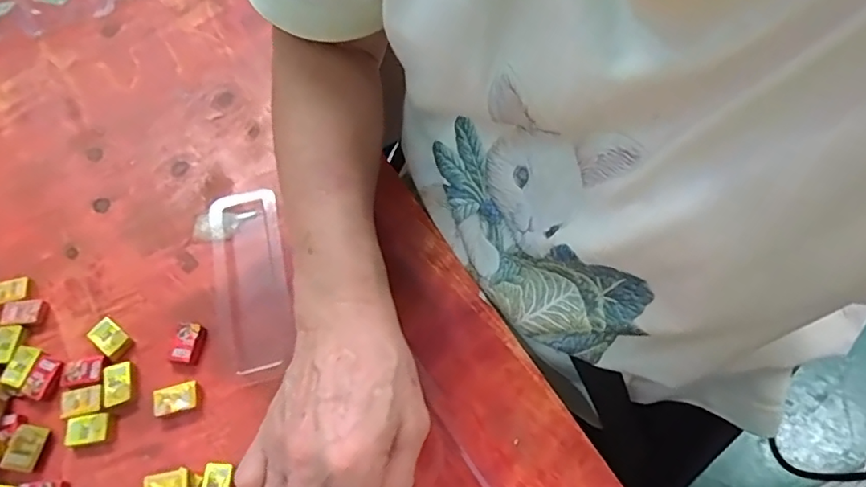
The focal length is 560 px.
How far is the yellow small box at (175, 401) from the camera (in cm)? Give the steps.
Edges: (153, 404), (197, 393)
Real size ≈ 2.8 cm
Size in pixels = sqrt((197 - 153)^2 + (404 - 393)^2) = 45 px
Depth = focal length * real size / size in pixels = 560 * 2.8 / 45 = 34.8 cm
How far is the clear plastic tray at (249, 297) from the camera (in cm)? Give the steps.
Edges: (232, 194), (269, 379)
Real size ≈ 12.8 cm
Size in pixels = sqrt((269 - 232)^2 + (379 - 194)^2) = 189 px
Depth = focal length * real size / size in pixels = 560 * 12.8 / 189 = 37.9 cm
